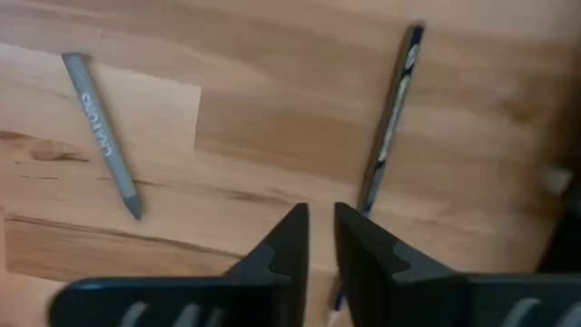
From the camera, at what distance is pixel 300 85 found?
0.149 meters

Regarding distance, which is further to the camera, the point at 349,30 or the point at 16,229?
the point at 16,229

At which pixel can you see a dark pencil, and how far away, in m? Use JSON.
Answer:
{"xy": [390, 118], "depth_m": 0.150}

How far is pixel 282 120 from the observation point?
0.154m

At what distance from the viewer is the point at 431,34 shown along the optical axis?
139mm

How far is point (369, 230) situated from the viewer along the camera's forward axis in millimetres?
80

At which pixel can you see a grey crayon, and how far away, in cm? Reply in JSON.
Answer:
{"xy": [103, 132], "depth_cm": 15.7}

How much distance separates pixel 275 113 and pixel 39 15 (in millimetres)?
130

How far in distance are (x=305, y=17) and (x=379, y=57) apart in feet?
0.133

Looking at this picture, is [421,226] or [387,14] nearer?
[387,14]

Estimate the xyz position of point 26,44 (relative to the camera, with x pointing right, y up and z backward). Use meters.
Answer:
(-0.141, 0.062, -0.152)

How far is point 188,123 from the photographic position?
0.158 meters

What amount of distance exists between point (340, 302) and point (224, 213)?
89 mm

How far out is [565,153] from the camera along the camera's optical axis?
0.149 metres

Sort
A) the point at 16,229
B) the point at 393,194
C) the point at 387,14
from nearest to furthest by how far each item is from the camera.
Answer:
the point at 387,14, the point at 393,194, the point at 16,229

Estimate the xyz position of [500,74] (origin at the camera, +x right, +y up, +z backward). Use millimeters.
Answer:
(99, 43, -141)

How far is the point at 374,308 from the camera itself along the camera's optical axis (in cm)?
6.6

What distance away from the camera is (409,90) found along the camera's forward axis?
147 mm

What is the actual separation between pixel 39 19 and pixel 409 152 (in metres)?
0.202
